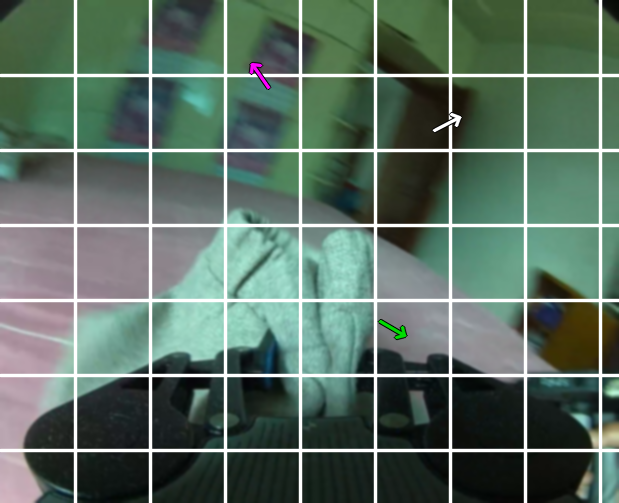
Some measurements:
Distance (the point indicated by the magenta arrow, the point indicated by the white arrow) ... 192 cm
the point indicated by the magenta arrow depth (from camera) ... 149 cm
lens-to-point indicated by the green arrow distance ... 43 cm
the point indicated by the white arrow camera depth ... 220 cm
